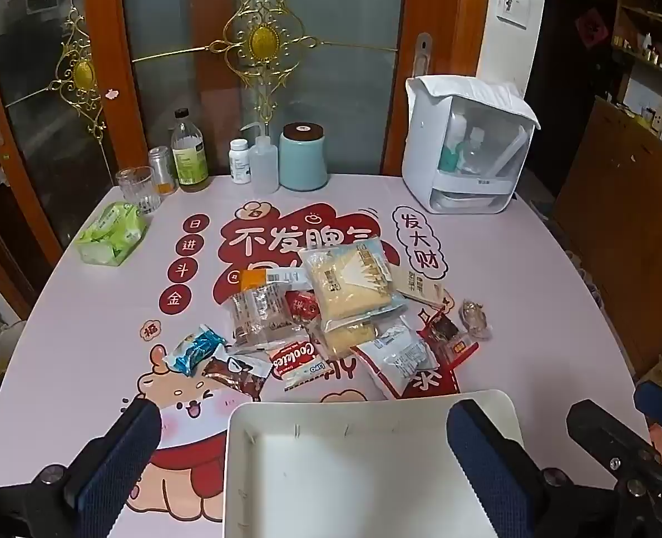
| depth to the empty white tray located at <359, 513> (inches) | 12.0 |
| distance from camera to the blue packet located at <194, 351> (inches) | 16.3 |
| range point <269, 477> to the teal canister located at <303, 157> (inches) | 23.1 |
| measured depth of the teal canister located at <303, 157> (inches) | 27.0 |
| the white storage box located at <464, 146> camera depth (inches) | 25.1 |
